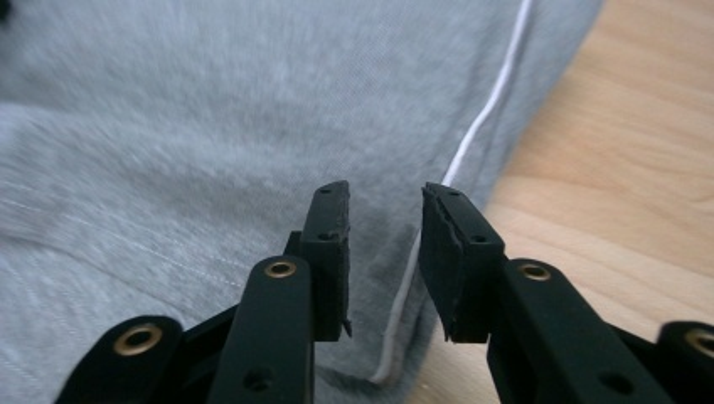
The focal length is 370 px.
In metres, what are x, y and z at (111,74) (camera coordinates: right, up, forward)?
(-0.107, 0.055, 0.158)

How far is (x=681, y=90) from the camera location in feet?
0.571

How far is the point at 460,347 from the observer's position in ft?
0.375

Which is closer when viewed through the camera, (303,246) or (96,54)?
(303,246)

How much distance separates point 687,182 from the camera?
0.149 m

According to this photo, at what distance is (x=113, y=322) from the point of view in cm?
9.8

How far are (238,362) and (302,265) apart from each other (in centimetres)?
2.4

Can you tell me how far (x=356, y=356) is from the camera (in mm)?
92

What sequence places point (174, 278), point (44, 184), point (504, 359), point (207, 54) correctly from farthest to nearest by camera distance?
point (207, 54) → point (44, 184) → point (174, 278) → point (504, 359)

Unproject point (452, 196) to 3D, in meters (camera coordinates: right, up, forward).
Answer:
(0.023, 0.001, 0.089)

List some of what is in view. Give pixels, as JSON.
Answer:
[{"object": "white cord", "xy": [489, 108]}]

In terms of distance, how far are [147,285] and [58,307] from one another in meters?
0.024

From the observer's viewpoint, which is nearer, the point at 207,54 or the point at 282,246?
the point at 282,246

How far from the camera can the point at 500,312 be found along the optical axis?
71 millimetres

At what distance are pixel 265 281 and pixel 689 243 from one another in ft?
0.515

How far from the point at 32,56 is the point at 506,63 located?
206 millimetres

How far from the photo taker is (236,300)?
10.0cm

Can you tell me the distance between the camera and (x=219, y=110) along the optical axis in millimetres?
144
